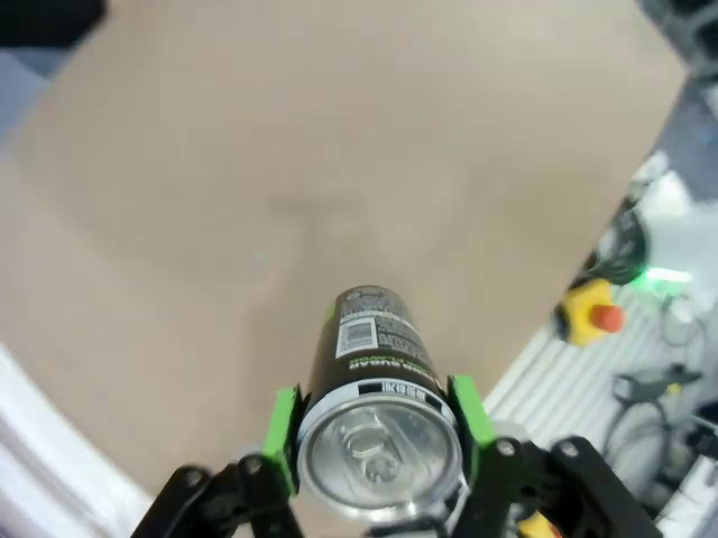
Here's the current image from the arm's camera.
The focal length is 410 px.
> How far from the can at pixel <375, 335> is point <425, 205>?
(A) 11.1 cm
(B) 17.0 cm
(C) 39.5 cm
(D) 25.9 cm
(D)
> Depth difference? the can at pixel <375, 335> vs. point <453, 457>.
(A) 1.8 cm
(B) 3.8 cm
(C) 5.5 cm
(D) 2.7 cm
(B)
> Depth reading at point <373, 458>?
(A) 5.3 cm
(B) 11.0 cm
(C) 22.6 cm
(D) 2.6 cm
(B)
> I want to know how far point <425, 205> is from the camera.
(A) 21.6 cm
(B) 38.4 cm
(B)
